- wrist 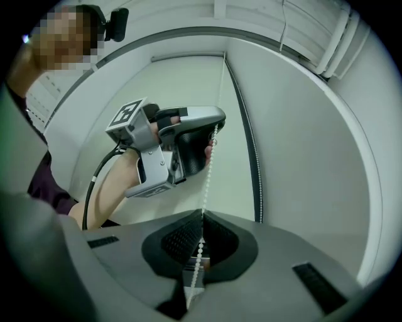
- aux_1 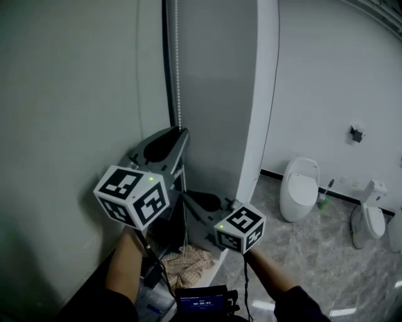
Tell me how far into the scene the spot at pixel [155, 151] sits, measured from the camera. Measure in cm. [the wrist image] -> 11.8
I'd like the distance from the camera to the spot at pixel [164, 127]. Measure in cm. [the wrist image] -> 12.8
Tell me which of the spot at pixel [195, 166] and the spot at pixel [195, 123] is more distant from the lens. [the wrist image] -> spot at pixel [195, 166]
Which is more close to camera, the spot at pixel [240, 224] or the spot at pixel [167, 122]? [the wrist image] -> spot at pixel [240, 224]
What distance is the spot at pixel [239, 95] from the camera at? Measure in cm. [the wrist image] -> 41.6
